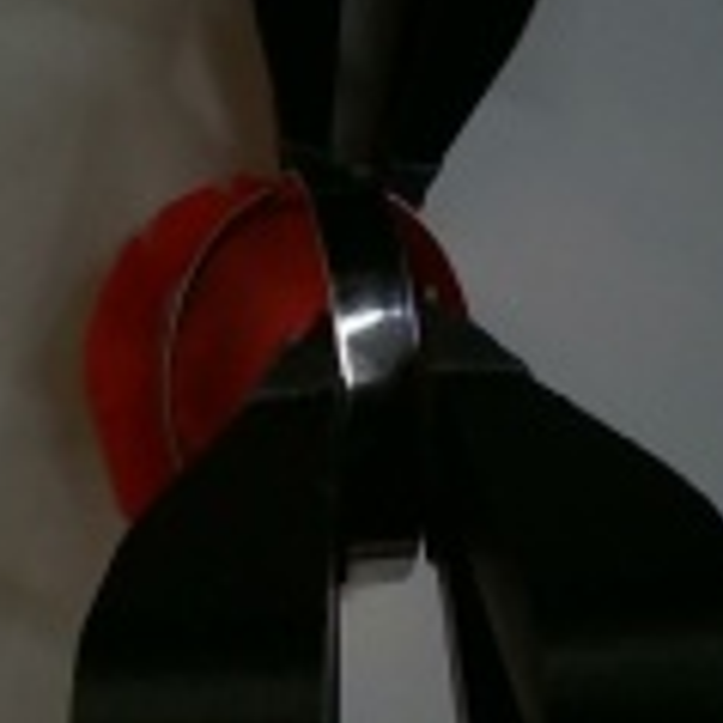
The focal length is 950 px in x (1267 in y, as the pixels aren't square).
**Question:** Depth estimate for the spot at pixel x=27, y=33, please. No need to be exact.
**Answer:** 24 centimeters

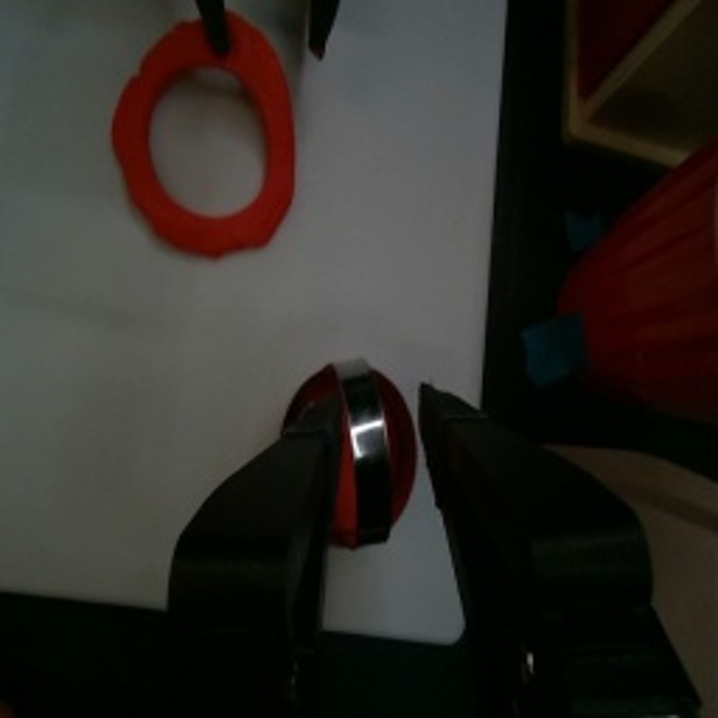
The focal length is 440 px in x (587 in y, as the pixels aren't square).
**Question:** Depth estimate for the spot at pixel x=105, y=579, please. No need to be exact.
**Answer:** 17 centimeters

